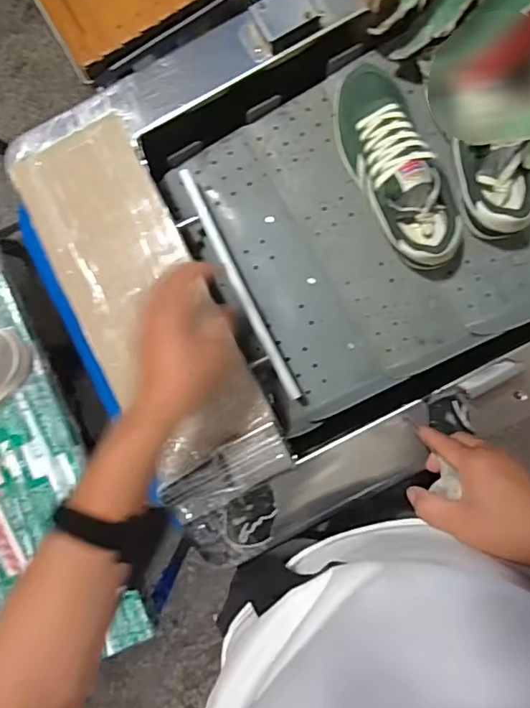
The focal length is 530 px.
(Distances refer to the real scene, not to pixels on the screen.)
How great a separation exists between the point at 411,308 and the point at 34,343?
0.52 m

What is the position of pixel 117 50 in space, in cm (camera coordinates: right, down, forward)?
(-22.6, -46.6, 75.6)

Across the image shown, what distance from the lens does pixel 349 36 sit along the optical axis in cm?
63.2

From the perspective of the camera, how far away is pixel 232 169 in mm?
681

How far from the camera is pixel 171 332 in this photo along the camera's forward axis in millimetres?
477

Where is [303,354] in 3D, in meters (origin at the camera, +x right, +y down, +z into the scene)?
(0.051, -0.002, 0.698)

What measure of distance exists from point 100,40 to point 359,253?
515 mm

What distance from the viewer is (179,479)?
0.64m

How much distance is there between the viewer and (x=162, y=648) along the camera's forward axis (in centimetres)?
148.1

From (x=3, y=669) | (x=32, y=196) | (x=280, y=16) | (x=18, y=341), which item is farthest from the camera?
(x=18, y=341)

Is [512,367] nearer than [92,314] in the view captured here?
Yes

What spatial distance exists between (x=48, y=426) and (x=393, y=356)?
0.48 m

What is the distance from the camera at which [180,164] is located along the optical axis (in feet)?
2.22

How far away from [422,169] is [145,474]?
416 millimetres

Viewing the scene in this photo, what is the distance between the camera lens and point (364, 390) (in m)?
0.68

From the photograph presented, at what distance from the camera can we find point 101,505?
0.43 m

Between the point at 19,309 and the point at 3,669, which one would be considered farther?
the point at 19,309

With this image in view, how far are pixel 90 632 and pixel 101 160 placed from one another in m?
0.50

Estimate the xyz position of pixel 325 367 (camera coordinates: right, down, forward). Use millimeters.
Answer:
(80, 14, 696)

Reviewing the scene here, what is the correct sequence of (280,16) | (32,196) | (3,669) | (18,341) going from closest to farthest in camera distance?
(3,669) < (280,16) < (32,196) < (18,341)

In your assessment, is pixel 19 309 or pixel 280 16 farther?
pixel 19 309

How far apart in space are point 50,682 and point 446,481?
36.2 centimetres

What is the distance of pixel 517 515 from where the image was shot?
0.45 m
